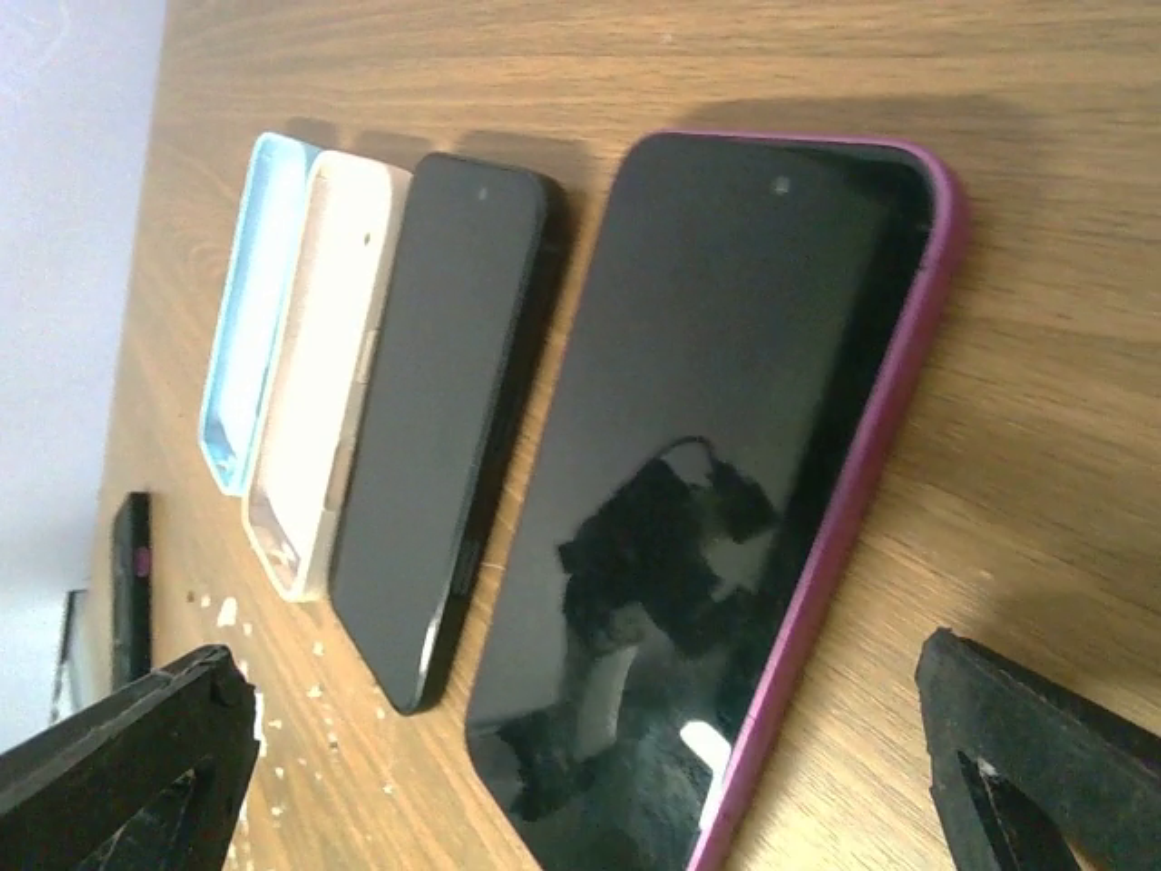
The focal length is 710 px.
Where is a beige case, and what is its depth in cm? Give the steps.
Position in the image: (292, 503)
Edges: (276, 588), (363, 159)
Size in pixels = √((363 - 276)² + (588 - 159)²) = 438 px
True size ≈ 15.2 cm
Depth = focal length × true size / size in pixels = 710 × 15.2 / 438 = 24.6 cm
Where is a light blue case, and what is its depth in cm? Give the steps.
Position in the image: (267, 234)
Edges: (215, 480), (288, 138)
Size in pixels = √((288 - 215)² + (480 - 138)²) = 350 px
True size ≈ 15.3 cm
Depth = focal length × true size / size in pixels = 710 × 15.3 / 350 = 31.0 cm
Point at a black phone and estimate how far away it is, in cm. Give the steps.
Position in the image: (468, 307)
Edges: (385, 693), (499, 165)
Size in pixels = √((499 - 385)² + (693 - 165)²) = 540 px
True size ≈ 14.5 cm
Depth = focal length × true size / size in pixels = 710 × 14.5 / 540 = 19.1 cm
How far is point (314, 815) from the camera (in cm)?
25.0
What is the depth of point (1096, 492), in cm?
8.5
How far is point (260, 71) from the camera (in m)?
0.36
